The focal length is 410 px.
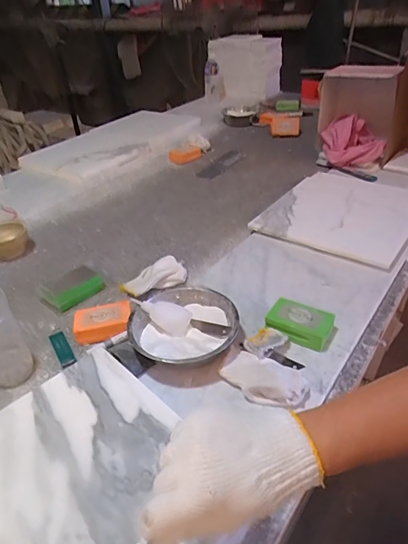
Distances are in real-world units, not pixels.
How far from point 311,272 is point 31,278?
21.55 inches

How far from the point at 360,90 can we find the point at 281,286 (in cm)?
65.9

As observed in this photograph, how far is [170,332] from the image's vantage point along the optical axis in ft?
2.077

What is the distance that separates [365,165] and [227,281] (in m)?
0.627

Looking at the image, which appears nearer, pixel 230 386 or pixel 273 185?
pixel 230 386

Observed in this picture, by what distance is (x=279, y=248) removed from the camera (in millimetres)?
855

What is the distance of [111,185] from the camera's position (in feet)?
3.866

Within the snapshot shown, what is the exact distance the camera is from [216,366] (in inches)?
22.97

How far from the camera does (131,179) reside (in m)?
1.212

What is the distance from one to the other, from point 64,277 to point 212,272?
276 millimetres

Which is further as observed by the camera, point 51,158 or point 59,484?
point 51,158

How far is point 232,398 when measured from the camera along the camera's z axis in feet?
1.808

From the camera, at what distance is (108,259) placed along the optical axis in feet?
2.800

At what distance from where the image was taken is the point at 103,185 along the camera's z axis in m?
1.162

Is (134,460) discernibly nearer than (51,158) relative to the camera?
Yes

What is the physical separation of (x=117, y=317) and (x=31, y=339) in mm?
148

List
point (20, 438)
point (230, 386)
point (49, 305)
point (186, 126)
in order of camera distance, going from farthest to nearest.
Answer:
point (186, 126) → point (49, 305) → point (230, 386) → point (20, 438)

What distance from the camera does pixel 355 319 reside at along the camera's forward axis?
0.665 metres

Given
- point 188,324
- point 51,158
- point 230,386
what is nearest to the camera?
point 230,386

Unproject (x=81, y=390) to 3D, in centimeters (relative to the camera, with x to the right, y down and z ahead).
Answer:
(-16.1, 15.5, 53.5)

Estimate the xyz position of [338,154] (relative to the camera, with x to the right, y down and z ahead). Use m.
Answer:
(0.369, -0.323, 1.119)

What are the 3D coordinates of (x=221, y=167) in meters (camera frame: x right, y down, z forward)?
(0.054, -0.313, 1.222)

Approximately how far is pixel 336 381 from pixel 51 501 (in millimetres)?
385
